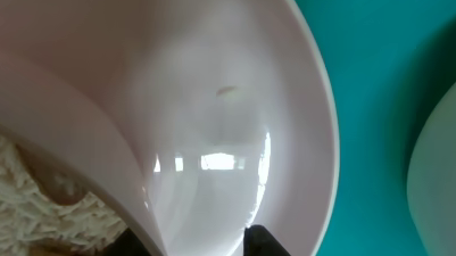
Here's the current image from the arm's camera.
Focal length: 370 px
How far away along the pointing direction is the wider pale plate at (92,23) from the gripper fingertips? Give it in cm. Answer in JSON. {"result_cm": 2.3}
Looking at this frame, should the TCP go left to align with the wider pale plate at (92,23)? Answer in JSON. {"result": true}
